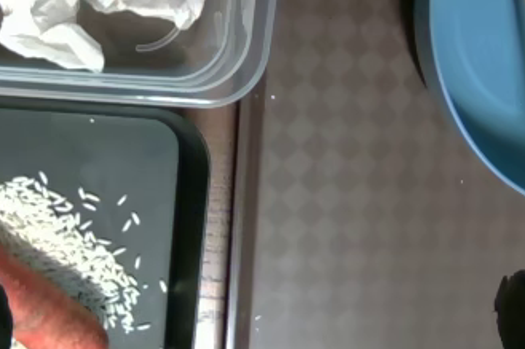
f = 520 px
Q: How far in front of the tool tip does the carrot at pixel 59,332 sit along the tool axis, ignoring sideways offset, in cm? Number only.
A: 9.0
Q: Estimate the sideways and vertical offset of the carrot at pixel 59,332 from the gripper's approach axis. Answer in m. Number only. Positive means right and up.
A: -0.082, -0.111
